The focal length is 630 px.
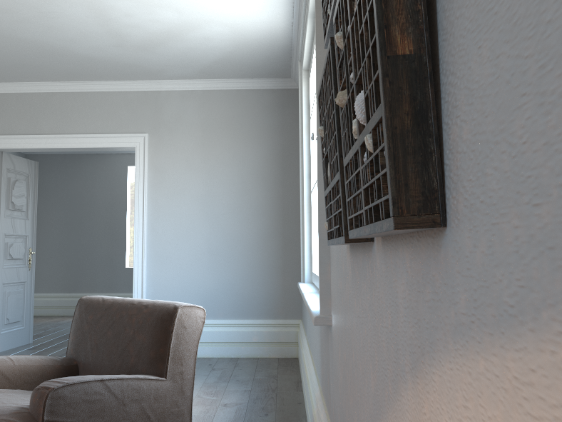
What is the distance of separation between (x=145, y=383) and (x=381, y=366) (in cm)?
158

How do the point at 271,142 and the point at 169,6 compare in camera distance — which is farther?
the point at 271,142

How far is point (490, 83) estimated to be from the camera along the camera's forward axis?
21.2 inches

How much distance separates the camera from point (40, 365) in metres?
2.87

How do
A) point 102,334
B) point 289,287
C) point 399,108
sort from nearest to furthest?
point 399,108
point 102,334
point 289,287

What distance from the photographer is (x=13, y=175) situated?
22.1 feet

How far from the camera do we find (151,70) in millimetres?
5946

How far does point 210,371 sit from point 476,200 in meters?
5.11

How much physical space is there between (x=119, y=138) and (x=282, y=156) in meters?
1.65

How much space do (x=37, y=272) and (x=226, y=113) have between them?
5.58 metres

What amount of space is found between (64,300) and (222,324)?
196 inches

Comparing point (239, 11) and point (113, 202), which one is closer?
point (239, 11)

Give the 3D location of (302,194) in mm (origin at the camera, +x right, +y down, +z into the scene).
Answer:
(169, -130, 4960)

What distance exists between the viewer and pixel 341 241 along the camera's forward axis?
4.28 ft

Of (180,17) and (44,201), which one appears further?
(44,201)

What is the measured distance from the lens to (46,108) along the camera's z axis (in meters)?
6.36

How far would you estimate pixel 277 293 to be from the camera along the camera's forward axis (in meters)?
6.23

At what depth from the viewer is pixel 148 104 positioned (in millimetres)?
6359

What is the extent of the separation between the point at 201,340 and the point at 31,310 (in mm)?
2271

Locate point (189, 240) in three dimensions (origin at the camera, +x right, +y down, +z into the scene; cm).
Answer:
(-91, 30, 627)

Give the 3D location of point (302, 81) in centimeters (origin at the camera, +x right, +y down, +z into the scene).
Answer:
(17, -101, 493)

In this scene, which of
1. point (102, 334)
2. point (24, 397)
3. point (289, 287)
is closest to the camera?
point (24, 397)

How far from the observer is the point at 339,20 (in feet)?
3.53
